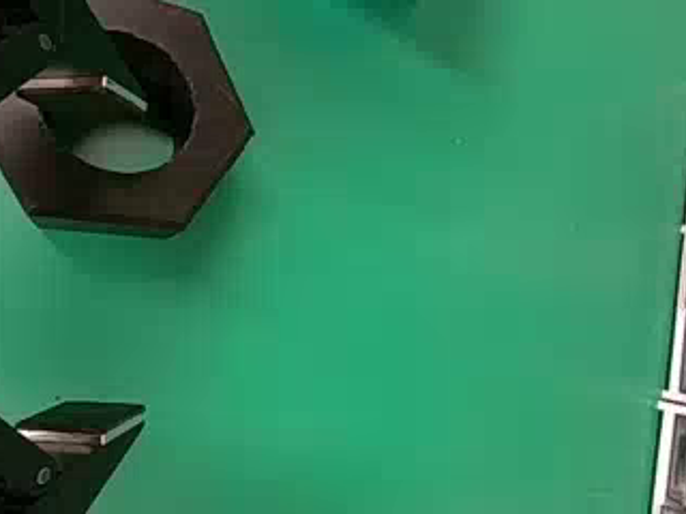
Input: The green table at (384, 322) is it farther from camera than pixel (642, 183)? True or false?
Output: false
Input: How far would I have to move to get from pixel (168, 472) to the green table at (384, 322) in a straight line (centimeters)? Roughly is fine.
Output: about 13 centimeters
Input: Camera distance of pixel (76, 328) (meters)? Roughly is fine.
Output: about 0.19 meters
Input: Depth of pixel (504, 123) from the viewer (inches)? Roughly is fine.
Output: about 13 inches
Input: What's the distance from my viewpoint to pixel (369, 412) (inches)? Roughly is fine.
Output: about 10 inches
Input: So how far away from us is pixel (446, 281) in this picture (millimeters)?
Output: about 290 millimeters
